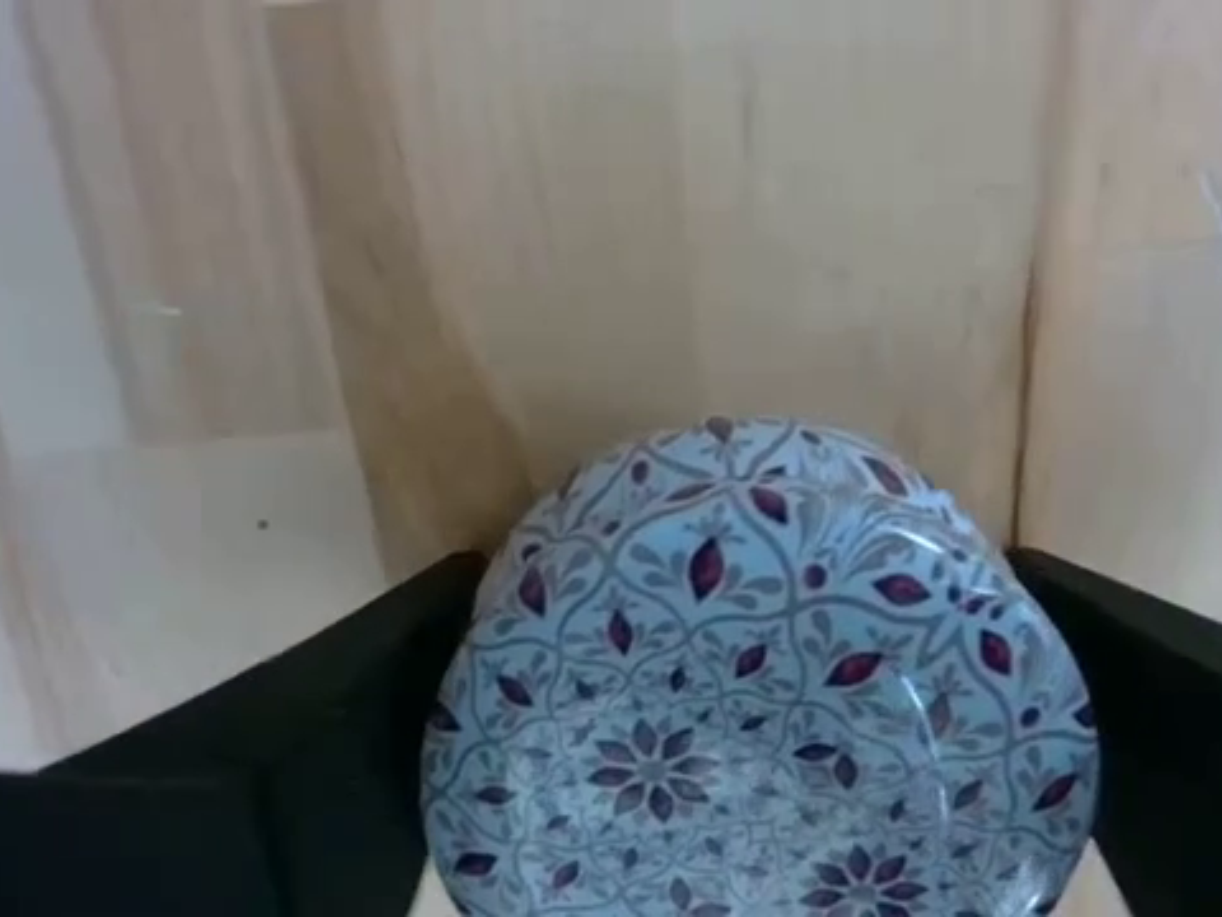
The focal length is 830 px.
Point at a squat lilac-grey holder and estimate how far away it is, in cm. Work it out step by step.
Location: (759, 724)
Opposite edges: (451, 667), (1075, 667)
Size in the image = 1075 - 451 = 624 px
Physical size ≈ 5.6 cm
Distance = focal length * physical size / size in the image = 830 * 5.6 / 624 = 7.4 cm
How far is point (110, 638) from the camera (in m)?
0.109
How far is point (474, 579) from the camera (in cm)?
9.7
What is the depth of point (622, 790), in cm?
7.5
